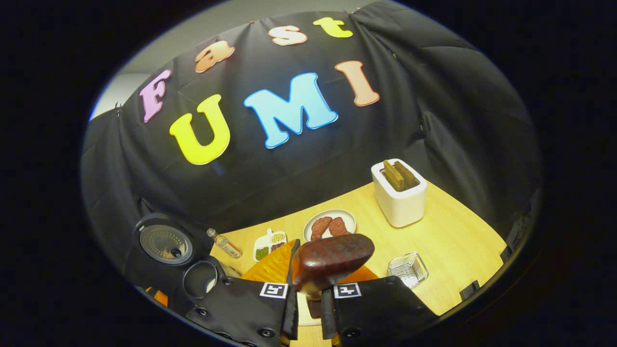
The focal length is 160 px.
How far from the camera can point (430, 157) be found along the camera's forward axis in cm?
71.7

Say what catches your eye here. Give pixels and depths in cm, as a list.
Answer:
- wooden spoon (332, 260): 5.2 cm

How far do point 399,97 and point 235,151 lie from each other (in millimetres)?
927

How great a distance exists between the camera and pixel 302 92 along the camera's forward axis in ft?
1.942

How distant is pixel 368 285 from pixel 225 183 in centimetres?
72.6

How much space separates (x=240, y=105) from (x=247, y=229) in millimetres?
681

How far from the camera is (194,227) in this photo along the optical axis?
2.148ft

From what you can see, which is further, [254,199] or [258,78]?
[254,199]

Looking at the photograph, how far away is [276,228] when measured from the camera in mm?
654

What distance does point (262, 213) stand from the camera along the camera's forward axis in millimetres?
738

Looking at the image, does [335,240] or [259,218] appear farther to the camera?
[259,218]

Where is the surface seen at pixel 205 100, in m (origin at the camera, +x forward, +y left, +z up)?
(0.492, 0.467, 0.387)

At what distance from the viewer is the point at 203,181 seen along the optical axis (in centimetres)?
61.1

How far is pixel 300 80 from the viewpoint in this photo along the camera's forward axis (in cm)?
57.1

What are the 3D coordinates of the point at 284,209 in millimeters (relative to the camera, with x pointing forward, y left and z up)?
(754, 124, -187)

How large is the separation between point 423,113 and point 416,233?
77.5 centimetres

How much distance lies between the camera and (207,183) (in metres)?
0.620

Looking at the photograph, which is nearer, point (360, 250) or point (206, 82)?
point (360, 250)
